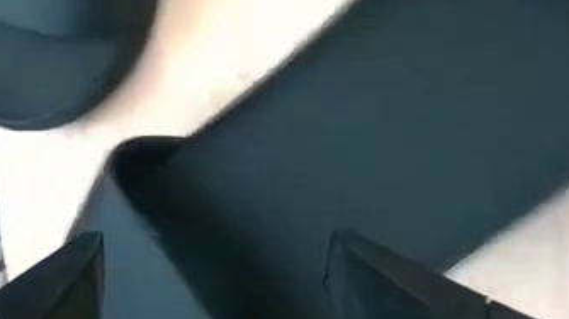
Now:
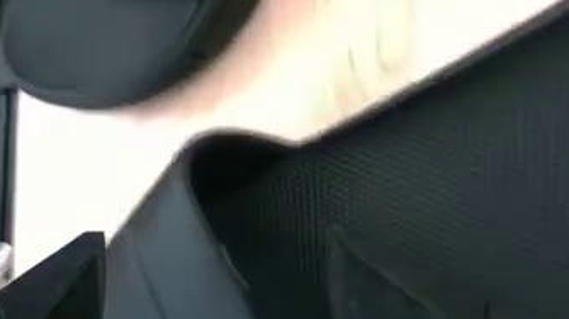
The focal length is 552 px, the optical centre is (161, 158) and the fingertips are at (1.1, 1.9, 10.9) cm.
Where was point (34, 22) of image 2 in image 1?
out of view
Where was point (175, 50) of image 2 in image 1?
[95, 81]
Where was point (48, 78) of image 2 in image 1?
[5, 111]
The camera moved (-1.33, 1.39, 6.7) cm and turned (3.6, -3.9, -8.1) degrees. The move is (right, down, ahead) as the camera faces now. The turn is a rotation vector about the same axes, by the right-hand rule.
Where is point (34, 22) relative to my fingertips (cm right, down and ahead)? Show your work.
In image 1: out of view, so can't triangulate
Depth by eye ≈ 22.6 cm
Right of the camera = (x - centre x) · depth / focal length = (34 - 161) · 22.6 / 552 = -5.2 cm
Down from the camera = (y - centre y) · depth / focal length = (22 - 158) · 22.6 / 552 = -5.6 cm
From the fingertips = (right, down, depth) - fingertips = (-5.2, -5.6, 22.6) - (1.1, 1.9, 10.9) = (-6.3, -7.5, 11.7) cm
If I closed now, would that point be between the fingertips? no
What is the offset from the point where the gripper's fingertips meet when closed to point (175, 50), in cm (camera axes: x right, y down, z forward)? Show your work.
In image 1: (95, 81)
Lens distortion: small
Without the rotation = (95, 81) rotated by (-3.6, 3.9, 8.1) degrees = (142, 111)
Shift in y = 111 - 50 = 61 px
Pixels from centre = 111 - 158 = -47 px
Depth = (focal length · move down - pixels from centre · move ahead) / shift = (552 · 1.39 - (-47) · 6.7) / 61 = (767.28 - (-314.9)) / 61 = 1082.18 / 61 = 17.7 cm
Right of the camera = (x - centre x) · depth / focal length = (175 - 161) · 17.7 / 552 = 0.4 cm
Down from the camera = (y - centre y) · depth / focal length = (50 - 158) · 17.7 / 552 = -3.5 cm
From the fingertips = (right, down, depth) - fingertips = (0.4, -3.5, 17.7) - (1.1, 1.9, 10.9) = (-0.7, -5.4, 6.8) cm
If I closed now, would that point be between the fingertips? no
